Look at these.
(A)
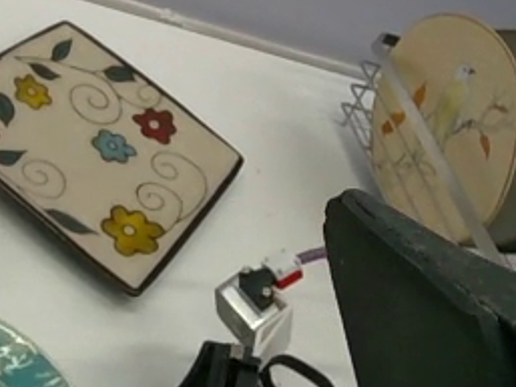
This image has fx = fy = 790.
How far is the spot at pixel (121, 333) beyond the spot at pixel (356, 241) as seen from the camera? about 39.7 centimeters
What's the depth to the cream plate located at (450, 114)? about 71.1 centimeters
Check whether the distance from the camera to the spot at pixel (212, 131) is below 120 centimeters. yes
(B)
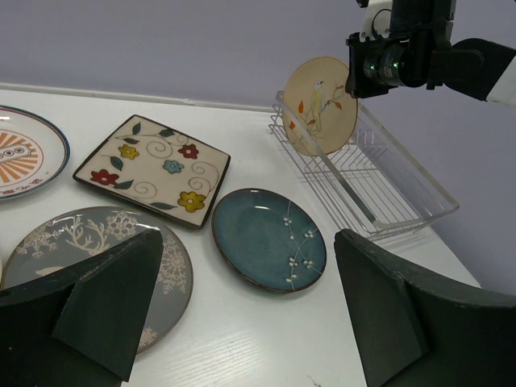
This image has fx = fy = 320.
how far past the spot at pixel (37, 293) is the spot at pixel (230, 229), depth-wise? about 44.9 centimeters
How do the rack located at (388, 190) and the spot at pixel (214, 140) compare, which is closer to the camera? the spot at pixel (214, 140)
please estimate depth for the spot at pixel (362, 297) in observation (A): about 13.5 centimeters
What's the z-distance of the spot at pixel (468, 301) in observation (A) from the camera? about 9.5 centimeters
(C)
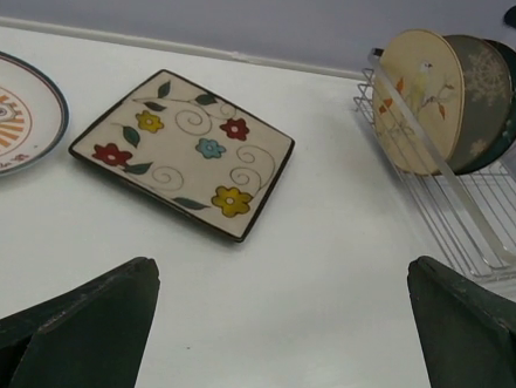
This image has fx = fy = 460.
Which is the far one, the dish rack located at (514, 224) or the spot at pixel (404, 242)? the dish rack located at (514, 224)
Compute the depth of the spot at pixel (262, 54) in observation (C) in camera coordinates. about 80.7 centimeters
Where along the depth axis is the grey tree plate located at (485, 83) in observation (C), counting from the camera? about 57.5 centimeters
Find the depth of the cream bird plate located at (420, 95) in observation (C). about 61.9 centimeters
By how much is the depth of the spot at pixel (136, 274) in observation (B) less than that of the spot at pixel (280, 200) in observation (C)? 46.0 centimeters
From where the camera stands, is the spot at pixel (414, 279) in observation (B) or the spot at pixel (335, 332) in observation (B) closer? the spot at pixel (414, 279) in observation (B)
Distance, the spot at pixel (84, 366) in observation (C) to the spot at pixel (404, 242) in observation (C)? about 55.8 centimeters
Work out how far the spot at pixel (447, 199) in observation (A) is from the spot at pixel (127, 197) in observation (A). about 27.7 centimeters
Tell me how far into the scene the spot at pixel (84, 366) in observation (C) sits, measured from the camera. about 10.5 centimeters
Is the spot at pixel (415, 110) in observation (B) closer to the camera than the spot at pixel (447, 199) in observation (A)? no
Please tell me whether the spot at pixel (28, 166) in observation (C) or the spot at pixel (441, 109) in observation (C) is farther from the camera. the spot at pixel (441, 109) in observation (C)
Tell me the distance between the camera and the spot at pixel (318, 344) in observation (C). about 46.5 centimeters
